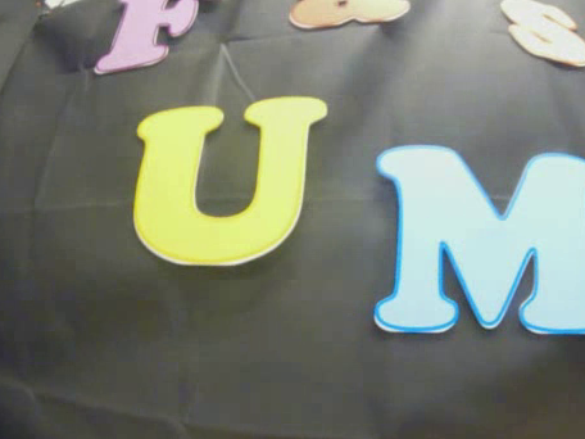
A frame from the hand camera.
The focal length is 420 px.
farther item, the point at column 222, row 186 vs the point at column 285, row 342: point at column 222, row 186
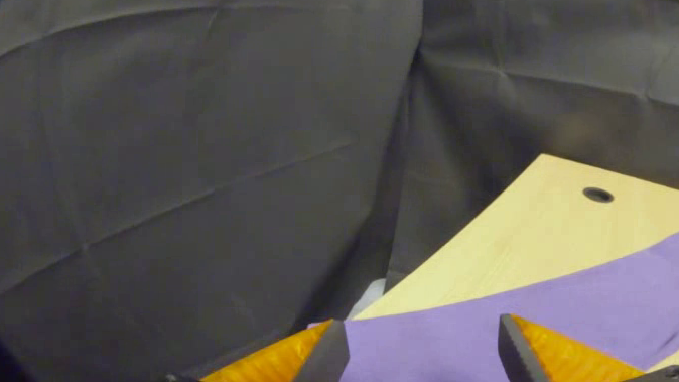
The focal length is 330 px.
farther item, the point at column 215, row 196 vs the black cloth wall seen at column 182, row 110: point at column 215, row 196
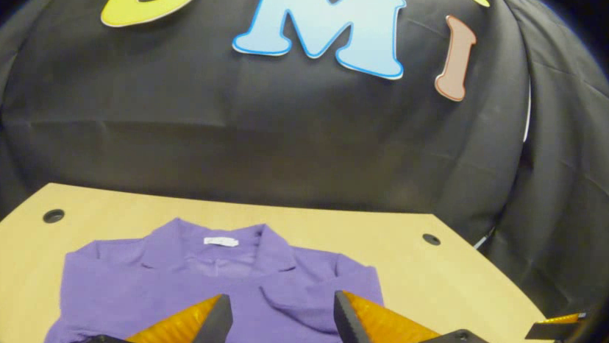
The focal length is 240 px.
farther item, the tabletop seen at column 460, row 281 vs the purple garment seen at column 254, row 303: tabletop
